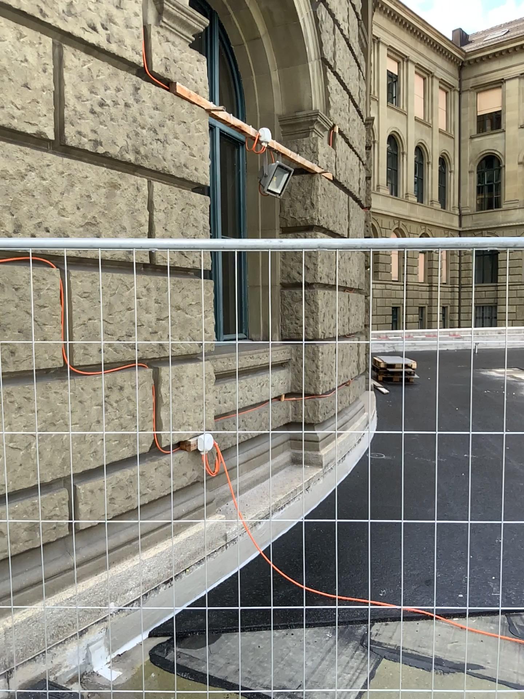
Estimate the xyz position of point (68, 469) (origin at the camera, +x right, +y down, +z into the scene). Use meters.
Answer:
(-0.88, 0.55, 2.65)

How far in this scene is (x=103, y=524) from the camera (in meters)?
2.92

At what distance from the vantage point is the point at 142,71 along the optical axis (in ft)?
10.1

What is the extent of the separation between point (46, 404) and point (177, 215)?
1.34 m

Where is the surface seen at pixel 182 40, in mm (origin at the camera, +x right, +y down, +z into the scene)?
(-473, -1807, 3439)

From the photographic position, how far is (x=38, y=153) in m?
2.56

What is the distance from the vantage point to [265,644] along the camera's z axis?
2957 millimetres

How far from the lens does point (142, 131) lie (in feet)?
10.0

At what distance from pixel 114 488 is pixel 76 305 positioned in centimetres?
97

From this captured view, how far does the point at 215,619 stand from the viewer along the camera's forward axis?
3135 mm

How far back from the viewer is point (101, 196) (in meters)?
2.82

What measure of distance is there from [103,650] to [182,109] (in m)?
2.89

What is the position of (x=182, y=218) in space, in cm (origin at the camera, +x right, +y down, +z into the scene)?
(-47, -75, 340)

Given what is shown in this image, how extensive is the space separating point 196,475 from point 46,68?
2286 millimetres

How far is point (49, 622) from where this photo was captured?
6.35ft

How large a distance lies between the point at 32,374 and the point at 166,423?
905 millimetres

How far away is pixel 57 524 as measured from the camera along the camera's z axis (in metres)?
2.63
